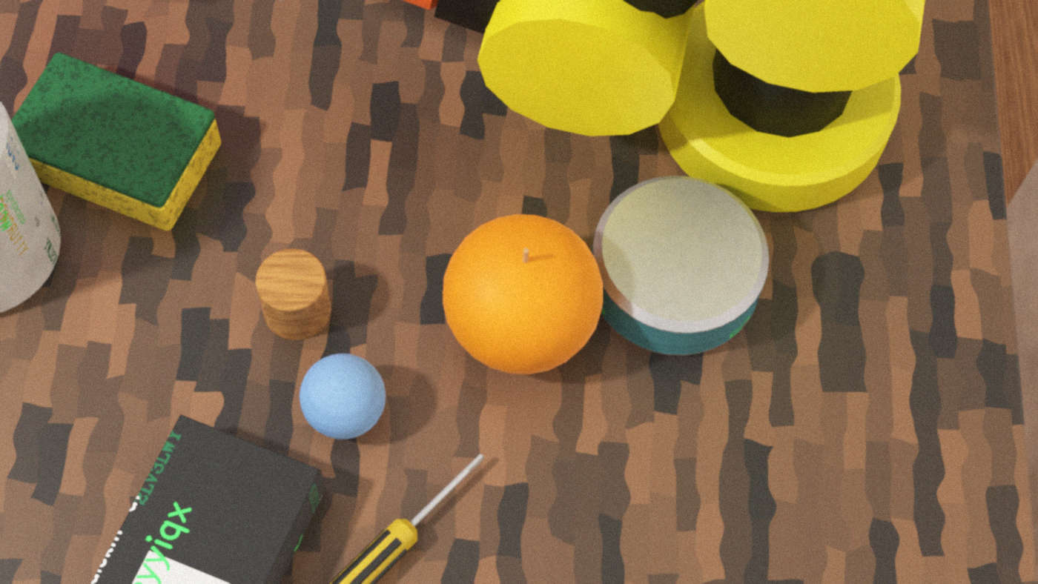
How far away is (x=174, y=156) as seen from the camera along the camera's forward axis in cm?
80.0

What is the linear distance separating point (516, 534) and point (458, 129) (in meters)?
0.220

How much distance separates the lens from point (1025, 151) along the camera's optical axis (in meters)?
1.614

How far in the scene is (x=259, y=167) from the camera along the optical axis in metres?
0.834

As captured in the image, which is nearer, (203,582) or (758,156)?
(203,582)

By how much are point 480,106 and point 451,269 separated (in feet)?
0.433

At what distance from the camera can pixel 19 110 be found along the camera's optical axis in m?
0.809

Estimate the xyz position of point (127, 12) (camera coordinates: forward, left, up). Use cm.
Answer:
(87.3, 21.0, 15.0)

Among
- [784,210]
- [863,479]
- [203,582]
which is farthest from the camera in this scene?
[784,210]

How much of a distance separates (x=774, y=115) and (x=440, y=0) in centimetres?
17.3

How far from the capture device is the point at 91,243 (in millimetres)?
812

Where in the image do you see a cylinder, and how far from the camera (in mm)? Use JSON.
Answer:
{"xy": [293, 293], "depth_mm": 765}

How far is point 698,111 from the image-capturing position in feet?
2.676

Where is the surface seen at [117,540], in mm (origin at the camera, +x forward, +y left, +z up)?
(717, 177, -110)

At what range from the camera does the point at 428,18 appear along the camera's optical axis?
87.7cm

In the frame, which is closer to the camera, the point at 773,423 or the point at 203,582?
the point at 203,582

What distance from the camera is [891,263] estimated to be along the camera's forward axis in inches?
32.33

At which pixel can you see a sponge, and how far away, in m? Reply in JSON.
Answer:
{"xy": [116, 140], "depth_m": 0.803}

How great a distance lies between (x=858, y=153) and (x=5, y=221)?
40.8 centimetres
